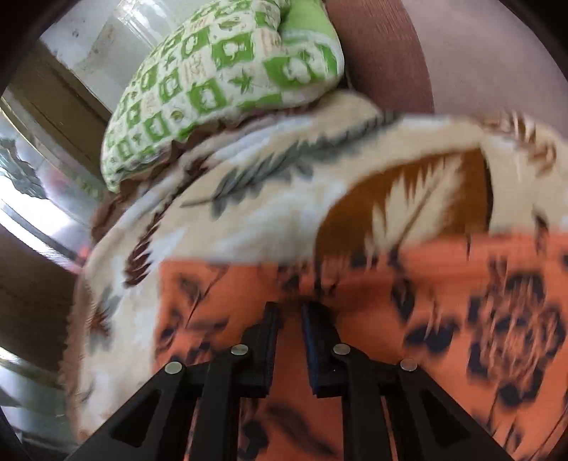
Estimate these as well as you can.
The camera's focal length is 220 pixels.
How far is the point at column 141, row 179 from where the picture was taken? 213 mm.
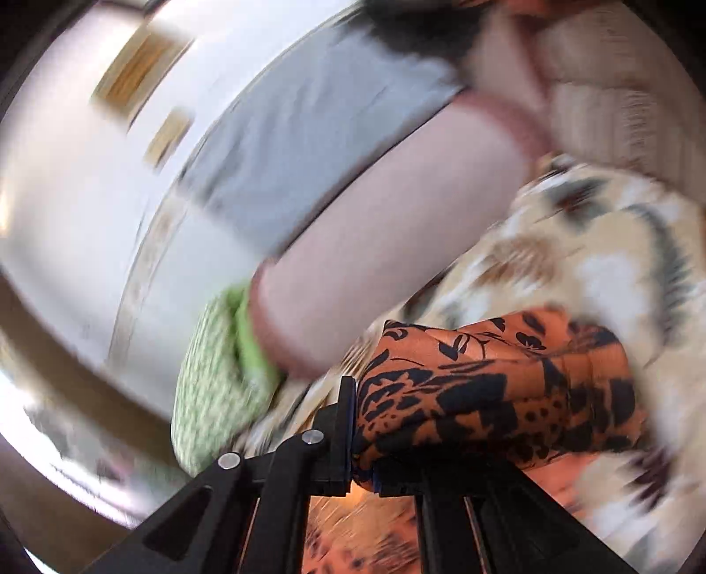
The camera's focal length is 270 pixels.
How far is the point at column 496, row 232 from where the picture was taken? 433 mm.
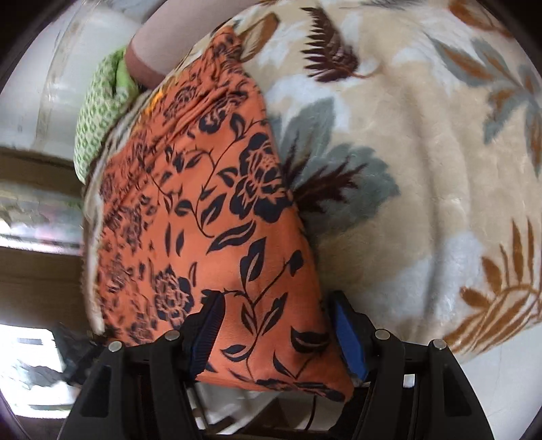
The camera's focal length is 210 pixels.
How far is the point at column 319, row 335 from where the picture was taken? 105 mm.
